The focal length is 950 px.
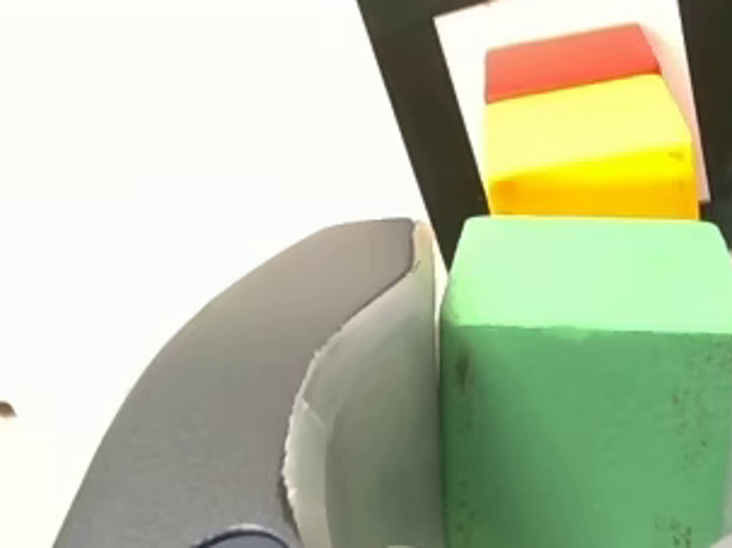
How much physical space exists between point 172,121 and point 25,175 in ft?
0.164

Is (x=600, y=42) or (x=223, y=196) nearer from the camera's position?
(x=600, y=42)

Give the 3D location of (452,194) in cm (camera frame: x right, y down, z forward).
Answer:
(2.6, -2.3, 27.3)

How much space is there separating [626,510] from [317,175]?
0.180 m

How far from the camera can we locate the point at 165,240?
0.957 ft

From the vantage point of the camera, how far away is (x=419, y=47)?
0.830 feet

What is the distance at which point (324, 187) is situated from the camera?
0.907 feet

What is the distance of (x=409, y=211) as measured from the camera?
0.277 metres

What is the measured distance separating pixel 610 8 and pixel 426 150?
62mm

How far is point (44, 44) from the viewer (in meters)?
0.266

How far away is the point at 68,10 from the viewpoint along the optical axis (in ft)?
0.855

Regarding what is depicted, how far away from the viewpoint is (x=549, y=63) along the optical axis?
0.231 m

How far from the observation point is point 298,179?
27.7 centimetres

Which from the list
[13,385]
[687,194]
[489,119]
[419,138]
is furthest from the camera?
[13,385]

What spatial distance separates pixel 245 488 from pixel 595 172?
4.79 inches

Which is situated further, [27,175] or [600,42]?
[27,175]

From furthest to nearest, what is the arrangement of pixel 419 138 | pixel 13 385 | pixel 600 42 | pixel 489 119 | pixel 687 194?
pixel 13 385
pixel 419 138
pixel 600 42
pixel 489 119
pixel 687 194

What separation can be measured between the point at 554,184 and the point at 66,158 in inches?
6.30

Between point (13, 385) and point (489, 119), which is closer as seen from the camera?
point (489, 119)

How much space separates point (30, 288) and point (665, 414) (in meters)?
0.245

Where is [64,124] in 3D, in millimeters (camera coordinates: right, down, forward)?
(-85, -42, 277)

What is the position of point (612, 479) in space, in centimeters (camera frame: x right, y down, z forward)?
(2.9, 2.4, 11.0)

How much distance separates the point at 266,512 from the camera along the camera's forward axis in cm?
7.5
